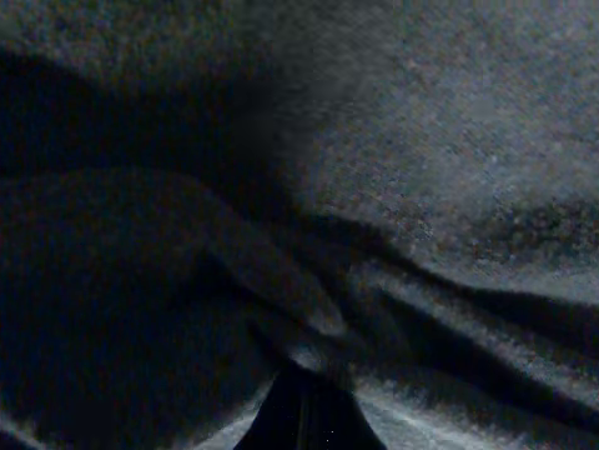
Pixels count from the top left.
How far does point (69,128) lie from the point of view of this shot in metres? 0.082 meters
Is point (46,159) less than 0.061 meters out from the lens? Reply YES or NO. NO
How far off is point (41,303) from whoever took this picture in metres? 0.085 meters
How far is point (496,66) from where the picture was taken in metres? 0.063 meters
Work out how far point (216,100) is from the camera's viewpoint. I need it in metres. 0.074 meters
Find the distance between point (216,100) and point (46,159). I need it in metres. 0.041 meters
